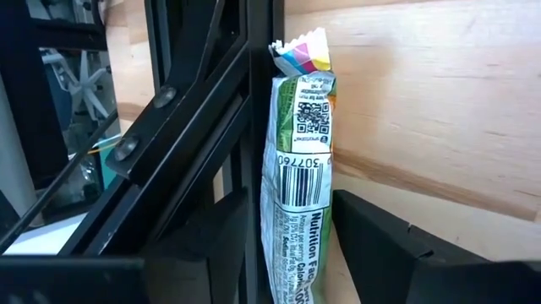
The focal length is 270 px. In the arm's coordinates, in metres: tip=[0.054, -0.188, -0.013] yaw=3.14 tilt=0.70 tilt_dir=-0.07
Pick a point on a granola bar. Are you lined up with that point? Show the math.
Granola bar: pixel (297, 170)
Spot straight below the gripper: (297, 202)
Gap right in the image ~ 0.009 m
Gap up in the image ~ 0.020 m
Image right, in the arm's axes = (cos(yaw), sin(yaw)) = (cos(3.14), sin(3.14)) = (-1.000, 0.002)
Image up, in the arm's axes = (-sin(yaw), cos(yaw)) = (-0.002, -1.000)
Move = gap right * image right + gap up * image up = 0.009 * (-1.000, 0.002) + 0.020 * (-0.002, -1.000) = (-0.009, -0.020) m
New position = tip + move = (0.054, -0.188) + (-0.009, -0.020) = (0.045, -0.208) m
Length of the move = sqrt((-0.009)**2 + (-0.020)**2) = 0.022 m
Lined up (within 0.02 m)? 0.022 >= 0.02, so no
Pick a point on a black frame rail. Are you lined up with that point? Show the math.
Black frame rail: pixel (204, 127)
Spot straight below the gripper: (297, 202)
Gap right in the image ~ -0.025 m
Gap up in the image ~ 0.032 m
Image right, in the arm's axes = (cos(yaw), sin(yaw)) = (cos(3.14), sin(3.14)) = (-1.000, 0.002)
Image up, in the arm's axes = (-sin(yaw), cos(yaw)) = (-0.002, -1.000)
Move = gap right * image right + gap up * image up = -0.025 * (-1.000, 0.002) + 0.032 * (-0.002, -1.000) = (0.025, -0.032) m
New position = tip + move = (0.054, -0.188) + (0.025, -0.032) = (0.079, -0.220) m
Length of the move = sqrt(0.025**2 + (-0.032)**2) = 0.041 m
Lined up (within 0.02 m)? 0.041 >= 0.02, so no
